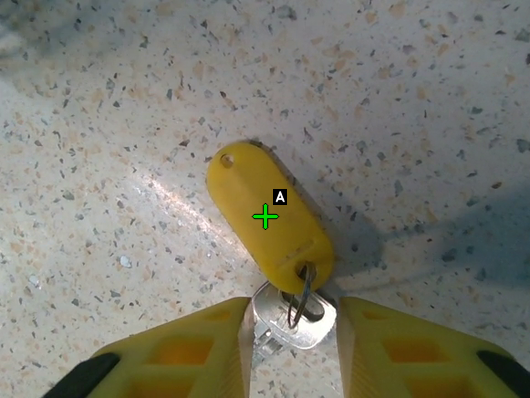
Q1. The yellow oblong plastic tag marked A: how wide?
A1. Measured across, the yellow oblong plastic tag marked A comes to 2.2 cm.

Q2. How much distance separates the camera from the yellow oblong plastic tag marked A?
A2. The camera depth at the yellow oblong plastic tag marked A is 10.1 cm.

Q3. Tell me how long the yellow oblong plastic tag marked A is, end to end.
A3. Physically, the yellow oblong plastic tag marked A is about 4.8 cm in length.

